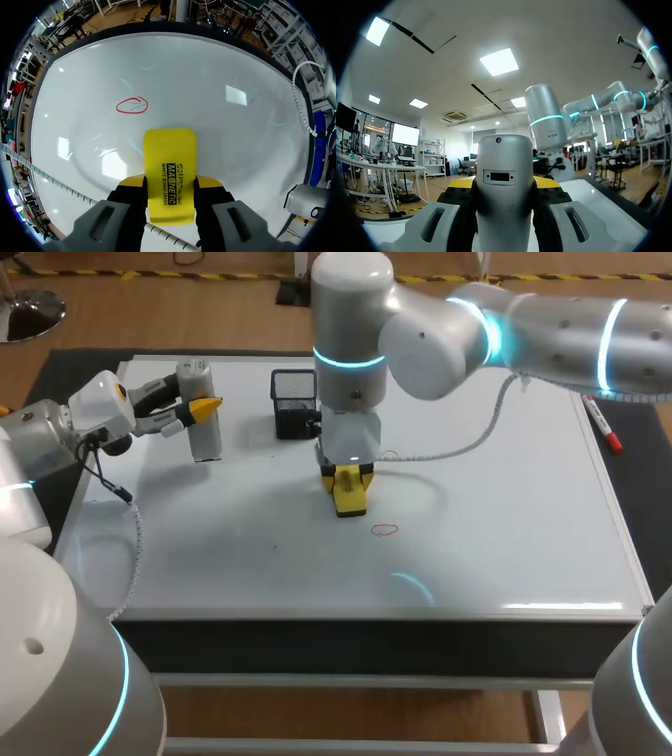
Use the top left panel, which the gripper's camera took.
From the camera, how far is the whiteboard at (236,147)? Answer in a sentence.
Its depth is about 4.9 in.
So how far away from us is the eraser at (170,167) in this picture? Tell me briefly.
Approximately 3.5 in.
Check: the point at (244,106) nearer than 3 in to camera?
nope
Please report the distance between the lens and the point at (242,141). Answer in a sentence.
I'd say 4.9 in.
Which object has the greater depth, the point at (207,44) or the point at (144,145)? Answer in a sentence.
The point at (207,44) is more distant.
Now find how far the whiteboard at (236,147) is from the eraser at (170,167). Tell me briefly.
Best guess: 3.7 in.
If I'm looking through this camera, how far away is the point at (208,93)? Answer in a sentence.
It's about 5.2 in away.
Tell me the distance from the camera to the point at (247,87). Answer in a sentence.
Its depth is about 5.3 in.
